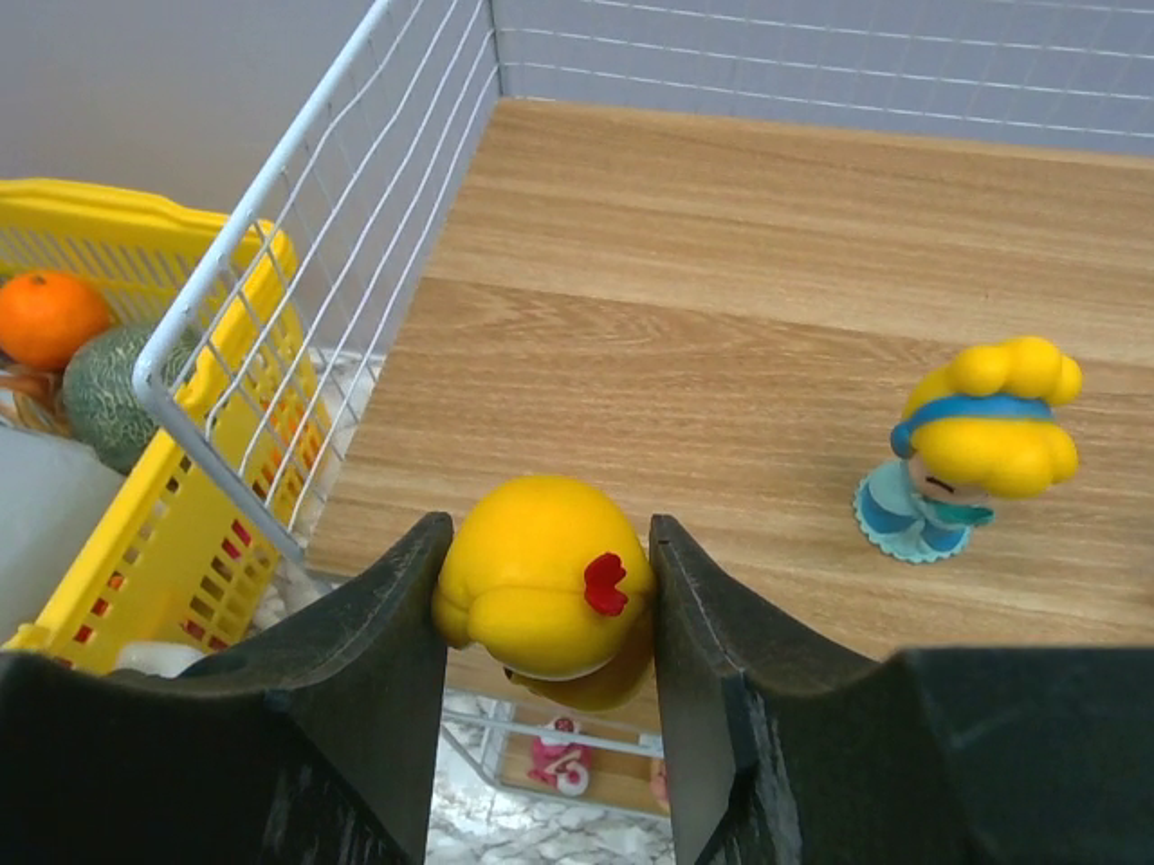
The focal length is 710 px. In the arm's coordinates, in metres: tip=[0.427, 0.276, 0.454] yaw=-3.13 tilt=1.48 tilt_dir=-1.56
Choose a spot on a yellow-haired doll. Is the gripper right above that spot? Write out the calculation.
Yellow-haired doll: pixel (543, 584)
Going straight down, the gripper lands at: (552, 529)
Offset right in the image ≈ 0.001 m
Offset up in the image ≈ -0.024 m
Image right, in the arm's axes = (cos(yaw), sin(yaw)) = (cos(-3.13), sin(-3.13)) = (-1.000, -0.012)
Image up, in the arm's axes = (-sin(yaw), cos(yaw)) = (0.012, -1.000)
Move = offset right * image right + offset up * image up = 0.001 * (-1.000, -0.012) + (-0.024) * (0.012, -1.000) = (-0.001, 0.024) m
Goal = tip + move = (0.427, 0.276) + (-0.001, 0.024) = (0.426, 0.300) m
Length of the move = sqrt((-0.001)^2 + 0.024^2) = 0.024 m
Lined up (within 0.02 m)? 0.024 >= 0.02, so no
